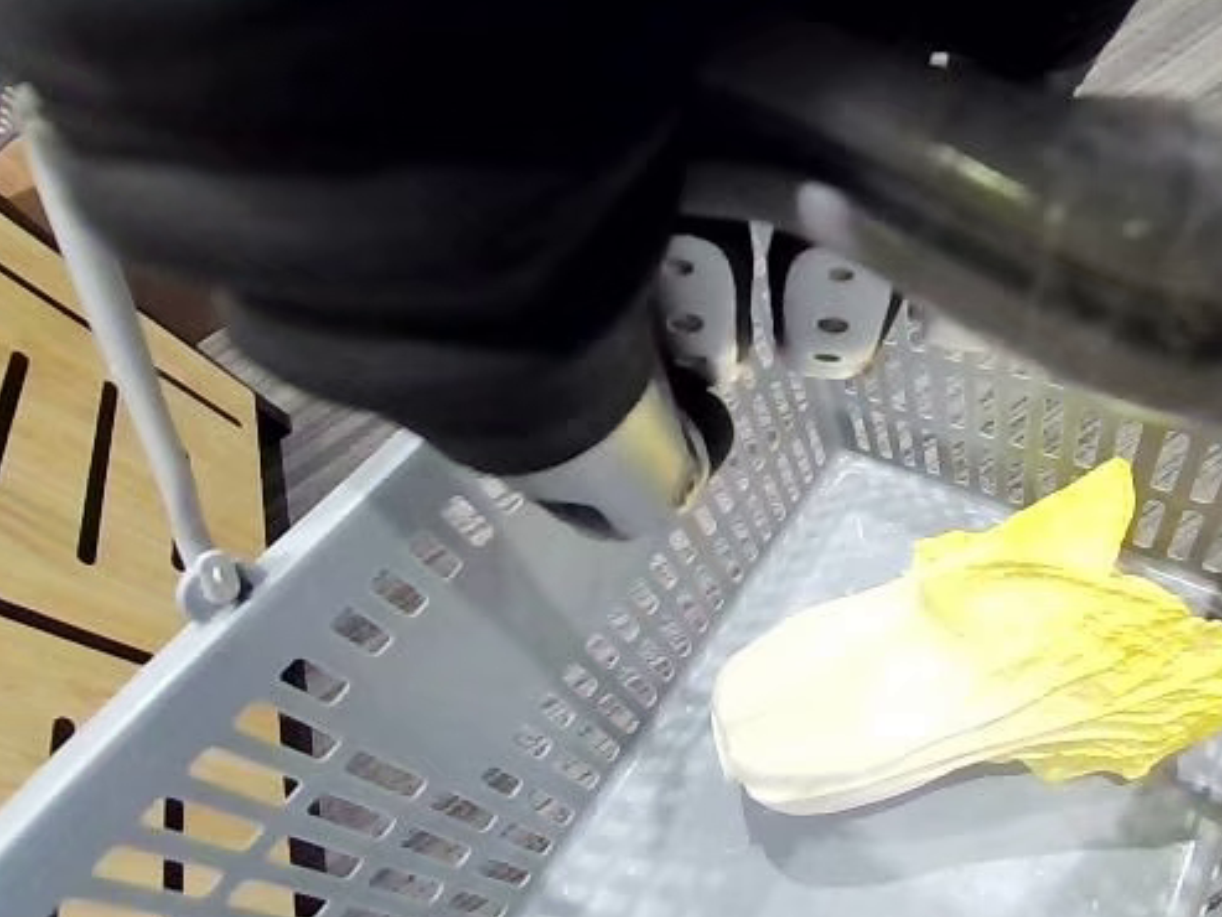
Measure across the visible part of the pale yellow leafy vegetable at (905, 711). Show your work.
Physical size ≈ 16.2 cm
Edges: (742, 781), (1173, 598)
Apparent size = √((1173 - 742)² + (781 - 598)²) = 468 px
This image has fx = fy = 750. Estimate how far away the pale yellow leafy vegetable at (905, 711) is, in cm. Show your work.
Distance from the camera = focal length × physical size / apparent size = 750 × 16.2 / 468 = 26.0 cm
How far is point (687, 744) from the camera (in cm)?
31.8
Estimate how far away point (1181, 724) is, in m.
0.243
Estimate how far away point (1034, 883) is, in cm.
25.7
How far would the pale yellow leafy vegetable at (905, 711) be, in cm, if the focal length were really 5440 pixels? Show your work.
Distance from the camera = focal length × physical size / apparent size = 5440 × 16.2 / 468 = 188.3 cm
